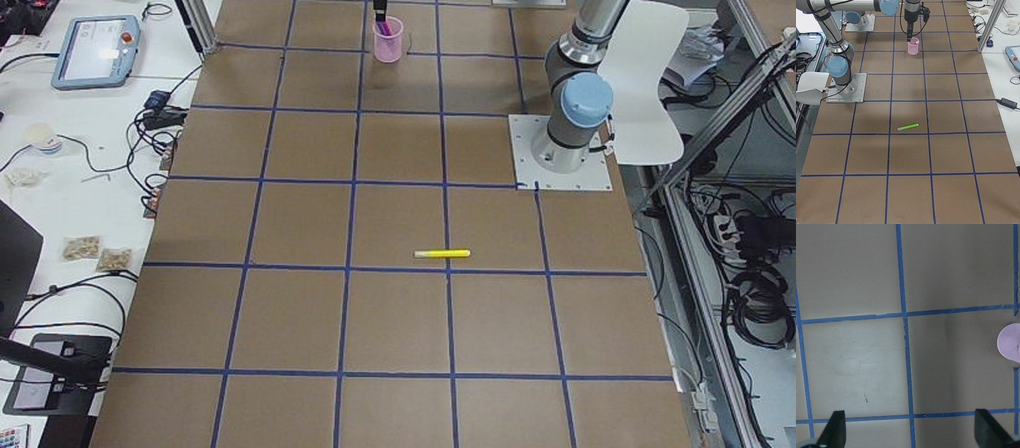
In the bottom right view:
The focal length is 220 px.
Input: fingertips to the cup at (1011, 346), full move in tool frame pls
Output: Using the gripper's own axes, the move from the fingertips to the cup at (1011, 346) is 8.5 inches right, 0.3 inches up and 10.3 inches forward.
